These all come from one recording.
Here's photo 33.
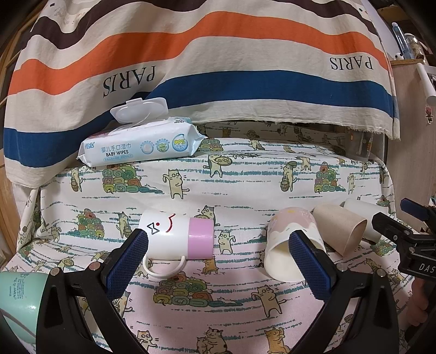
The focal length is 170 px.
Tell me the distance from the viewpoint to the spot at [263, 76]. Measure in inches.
Around 10.9 inches.
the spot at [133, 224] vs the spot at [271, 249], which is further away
the spot at [133, 224]
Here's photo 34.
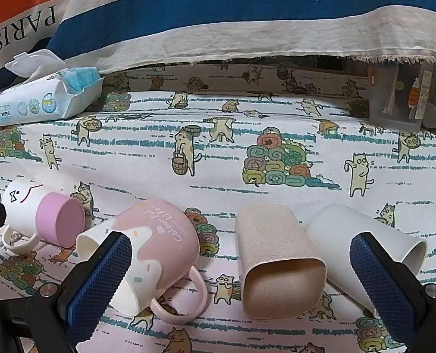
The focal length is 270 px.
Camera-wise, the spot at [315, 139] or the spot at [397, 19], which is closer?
The spot at [397, 19] is nearer.
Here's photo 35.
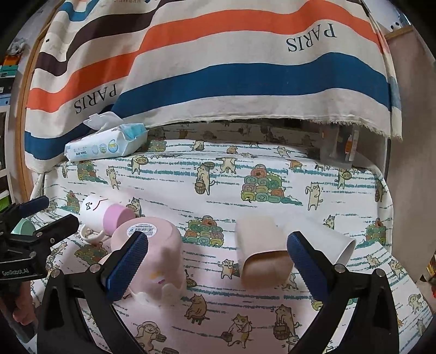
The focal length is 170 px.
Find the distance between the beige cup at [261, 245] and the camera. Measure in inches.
Around 7.3 inches.
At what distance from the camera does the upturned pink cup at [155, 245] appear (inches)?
It's roughly 5.7 inches from the lens.
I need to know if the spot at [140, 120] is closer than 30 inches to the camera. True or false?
true
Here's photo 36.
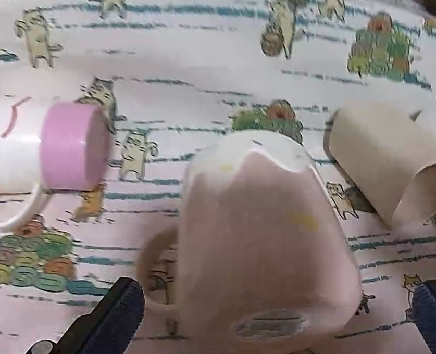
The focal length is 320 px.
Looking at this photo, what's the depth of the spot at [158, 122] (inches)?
About 10.9 inches from the camera.
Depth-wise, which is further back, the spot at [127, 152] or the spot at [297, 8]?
The spot at [127, 152].
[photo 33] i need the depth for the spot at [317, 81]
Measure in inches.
The spot at [317, 81] sits about 10.7 inches away.
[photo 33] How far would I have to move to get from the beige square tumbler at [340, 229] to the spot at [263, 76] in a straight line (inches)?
Looks like 12.5 inches.
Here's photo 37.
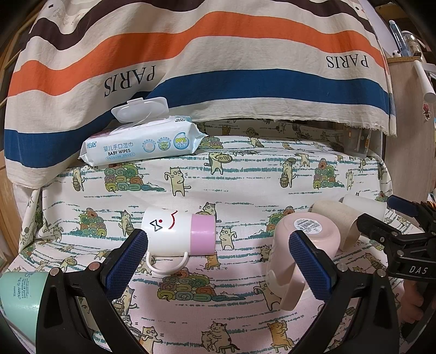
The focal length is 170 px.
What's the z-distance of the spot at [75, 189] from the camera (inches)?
Roughly 9.4 inches.
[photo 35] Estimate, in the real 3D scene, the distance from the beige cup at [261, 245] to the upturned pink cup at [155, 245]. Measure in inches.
About 4.7 inches, straight-line.
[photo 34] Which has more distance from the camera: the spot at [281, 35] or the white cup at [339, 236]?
That's the spot at [281, 35].
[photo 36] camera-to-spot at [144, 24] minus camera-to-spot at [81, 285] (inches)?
The gap is 1.5 inches.
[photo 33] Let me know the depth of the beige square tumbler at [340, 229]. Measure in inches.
Depth: 8.6 inches.
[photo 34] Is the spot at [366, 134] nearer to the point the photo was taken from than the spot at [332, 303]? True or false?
false
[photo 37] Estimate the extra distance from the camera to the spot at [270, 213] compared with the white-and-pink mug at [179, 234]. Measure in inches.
Roughly 3.4 inches.
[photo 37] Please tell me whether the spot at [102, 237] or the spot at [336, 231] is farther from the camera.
Probably the spot at [102, 237].
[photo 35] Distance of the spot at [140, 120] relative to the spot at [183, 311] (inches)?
15.6 inches
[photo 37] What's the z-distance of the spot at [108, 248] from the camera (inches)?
Estimated at 9.9 inches.
